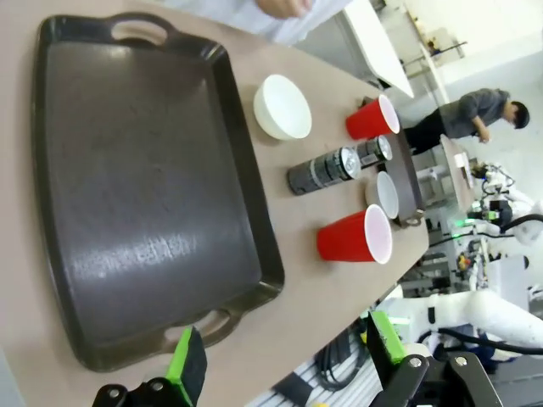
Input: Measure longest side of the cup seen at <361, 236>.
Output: The longest visible dimension of the cup seen at <361, 236> is 12.8 cm.
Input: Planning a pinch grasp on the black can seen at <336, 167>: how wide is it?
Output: Edge to edge, the black can seen at <336, 167> spans 4.6 cm.
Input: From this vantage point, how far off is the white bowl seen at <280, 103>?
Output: The photo places the white bowl seen at <280, 103> at a depth of 45.7 cm.
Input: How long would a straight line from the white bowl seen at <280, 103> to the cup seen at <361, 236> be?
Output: The cup seen at <361, 236> lies at a distance from the white bowl seen at <280, 103> of about 23.9 cm.
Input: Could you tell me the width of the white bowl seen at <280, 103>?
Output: From the image, the width of the white bowl seen at <280, 103> is estimated at 10.5 cm.
